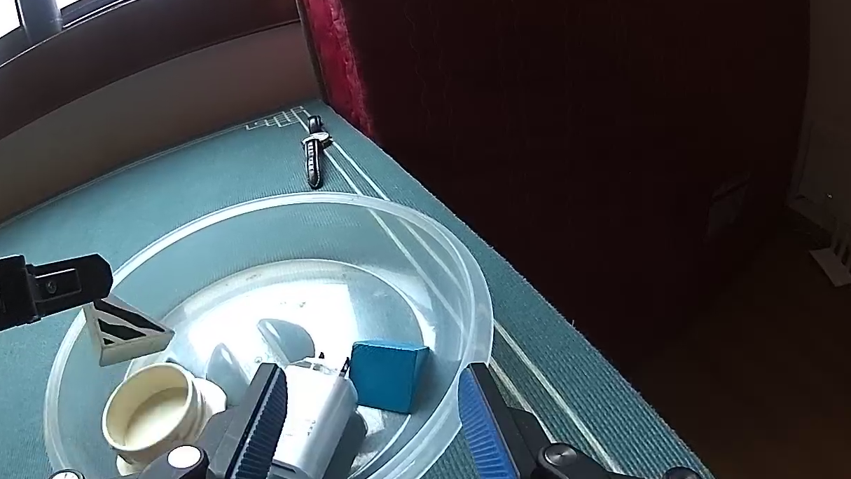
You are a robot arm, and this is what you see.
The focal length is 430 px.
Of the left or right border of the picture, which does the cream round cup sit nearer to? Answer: left
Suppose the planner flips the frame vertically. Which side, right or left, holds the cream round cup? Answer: left
